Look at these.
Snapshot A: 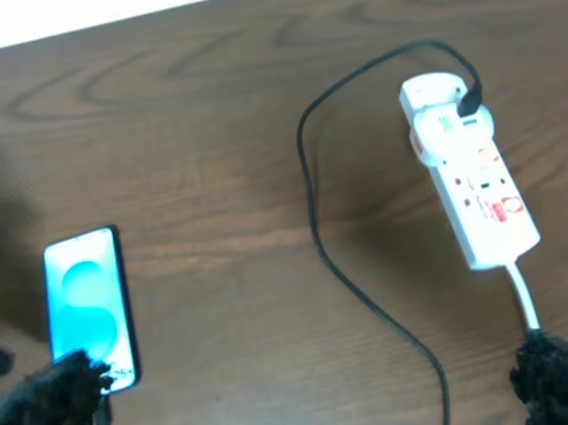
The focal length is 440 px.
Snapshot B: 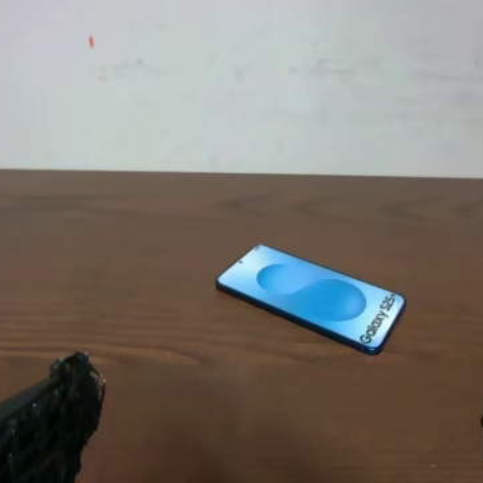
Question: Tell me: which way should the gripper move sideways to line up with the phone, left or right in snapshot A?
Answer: left

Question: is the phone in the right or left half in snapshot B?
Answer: right

